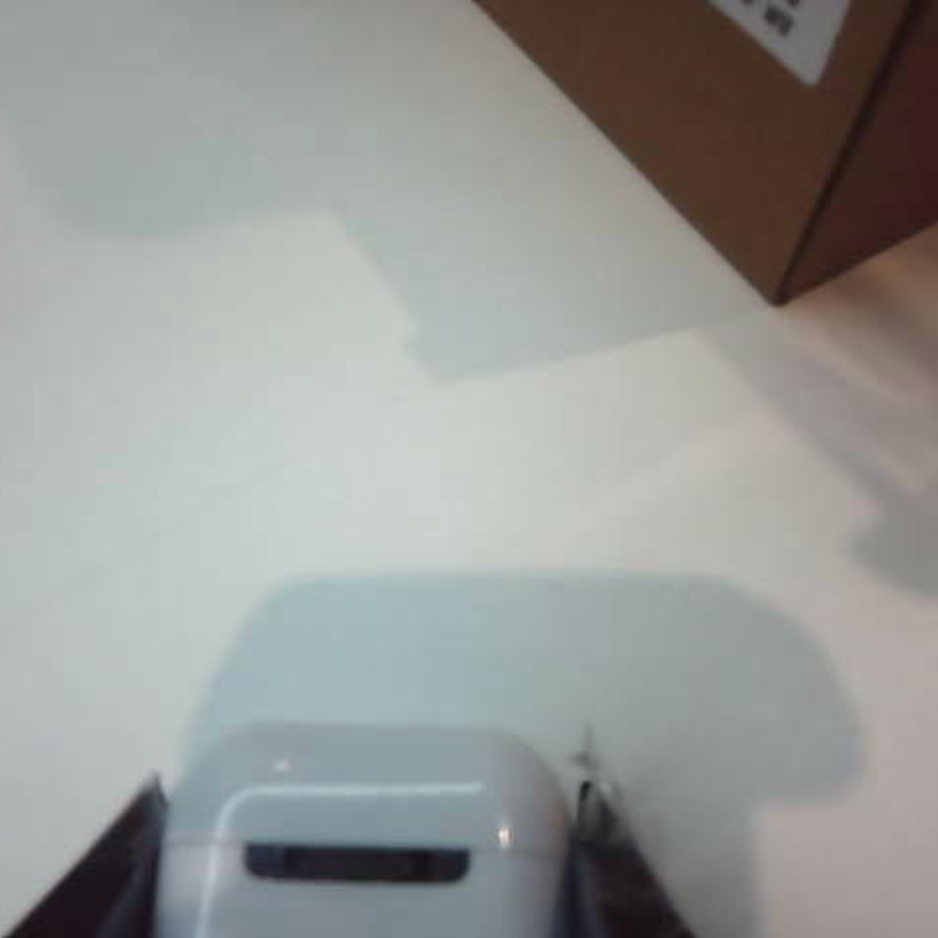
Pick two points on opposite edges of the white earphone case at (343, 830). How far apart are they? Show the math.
Actual size ≈ 3.8 cm
Edge pixels: (165, 830), (567, 830)
Size in the image = 567 - 165 = 402 px
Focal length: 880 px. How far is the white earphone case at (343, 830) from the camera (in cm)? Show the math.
Depth = focal length * actual size / size in the image = 880 * 3.8 / 402 = 8.3 cm
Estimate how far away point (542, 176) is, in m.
0.16
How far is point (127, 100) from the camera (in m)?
0.17
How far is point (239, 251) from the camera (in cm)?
15.4
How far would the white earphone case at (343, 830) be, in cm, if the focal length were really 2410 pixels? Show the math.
Depth = focal length * actual size / size in the image = 2410 * 3.8 / 402 = 22.8 cm
